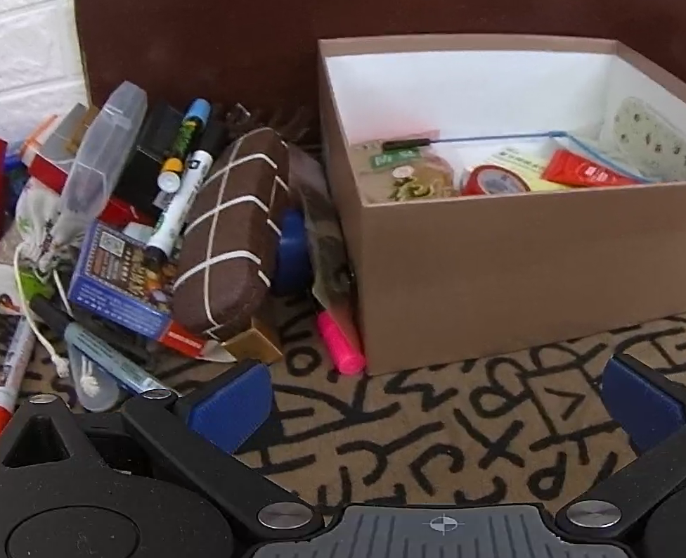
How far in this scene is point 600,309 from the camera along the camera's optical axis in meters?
0.296

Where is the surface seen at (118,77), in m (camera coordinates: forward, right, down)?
(0.414, -0.207, -0.170)

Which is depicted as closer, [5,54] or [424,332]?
[424,332]

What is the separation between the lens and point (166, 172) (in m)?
0.314

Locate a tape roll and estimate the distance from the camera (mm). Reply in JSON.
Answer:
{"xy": [489, 179], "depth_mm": 345}

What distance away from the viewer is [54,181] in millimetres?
328

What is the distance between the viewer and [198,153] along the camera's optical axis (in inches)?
13.75

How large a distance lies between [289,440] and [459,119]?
0.343m

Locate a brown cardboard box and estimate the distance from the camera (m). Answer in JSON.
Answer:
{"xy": [559, 252], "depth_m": 0.256}

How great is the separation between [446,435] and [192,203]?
8.32 inches

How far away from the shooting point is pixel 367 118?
465mm

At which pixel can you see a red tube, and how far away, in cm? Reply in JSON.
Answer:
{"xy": [587, 171], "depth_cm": 35.8}

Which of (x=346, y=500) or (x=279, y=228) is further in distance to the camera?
(x=279, y=228)

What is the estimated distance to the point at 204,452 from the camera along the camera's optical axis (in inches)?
3.19

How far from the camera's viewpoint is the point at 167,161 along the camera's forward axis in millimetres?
332

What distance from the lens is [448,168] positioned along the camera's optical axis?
0.389 m

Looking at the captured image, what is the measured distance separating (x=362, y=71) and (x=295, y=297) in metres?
0.212

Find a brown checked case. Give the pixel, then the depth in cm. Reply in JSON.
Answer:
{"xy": [233, 234], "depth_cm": 28.2}

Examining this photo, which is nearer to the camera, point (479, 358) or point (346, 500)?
point (346, 500)

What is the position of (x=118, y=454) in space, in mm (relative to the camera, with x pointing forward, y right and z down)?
(91, -44, 34)

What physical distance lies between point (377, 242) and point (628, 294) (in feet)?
0.560

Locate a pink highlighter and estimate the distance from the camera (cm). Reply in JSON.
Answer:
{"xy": [341, 343], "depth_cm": 30.5}

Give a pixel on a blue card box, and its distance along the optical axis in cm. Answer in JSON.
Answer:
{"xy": [120, 283], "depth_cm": 28.0}
